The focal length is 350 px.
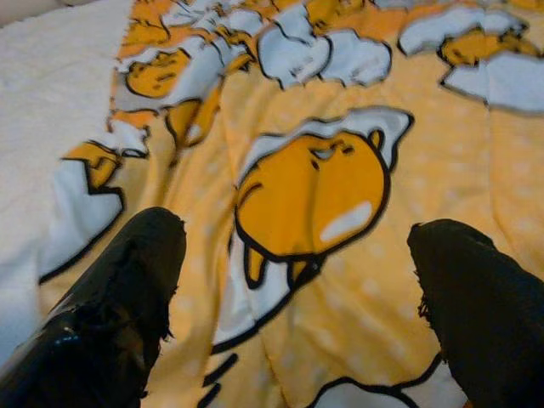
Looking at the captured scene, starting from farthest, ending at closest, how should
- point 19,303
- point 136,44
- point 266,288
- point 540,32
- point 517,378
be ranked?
point 136,44, point 540,32, point 19,303, point 266,288, point 517,378

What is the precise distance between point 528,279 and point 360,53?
412 millimetres

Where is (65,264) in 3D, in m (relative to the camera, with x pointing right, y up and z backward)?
(-0.145, -0.044, -0.239)

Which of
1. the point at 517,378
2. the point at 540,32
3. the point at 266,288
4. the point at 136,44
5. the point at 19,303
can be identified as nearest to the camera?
the point at 517,378

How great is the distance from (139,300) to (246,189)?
19.5cm

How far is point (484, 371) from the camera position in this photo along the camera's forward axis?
6.9cm

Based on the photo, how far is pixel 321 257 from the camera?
23.0 centimetres

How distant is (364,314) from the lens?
0.212 m

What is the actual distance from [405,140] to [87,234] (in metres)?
0.266

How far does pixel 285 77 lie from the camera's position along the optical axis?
1.334 feet

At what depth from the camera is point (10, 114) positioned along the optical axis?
54.1 centimetres

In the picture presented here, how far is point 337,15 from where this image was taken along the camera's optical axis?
0.521 meters

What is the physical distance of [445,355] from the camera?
83mm

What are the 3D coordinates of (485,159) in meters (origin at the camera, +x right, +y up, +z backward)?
(0.168, 0.033, -0.268)

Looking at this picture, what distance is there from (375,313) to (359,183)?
3.97 inches

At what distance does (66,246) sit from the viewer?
243 millimetres

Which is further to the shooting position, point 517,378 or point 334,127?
point 334,127

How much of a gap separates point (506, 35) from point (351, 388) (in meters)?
0.412

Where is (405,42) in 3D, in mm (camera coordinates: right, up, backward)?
(165, 195, -421)

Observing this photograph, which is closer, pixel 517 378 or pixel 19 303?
pixel 517 378

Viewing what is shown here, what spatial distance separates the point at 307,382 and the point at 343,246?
0.290 ft

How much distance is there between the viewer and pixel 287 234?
24.0 centimetres

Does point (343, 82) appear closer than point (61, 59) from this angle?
Yes
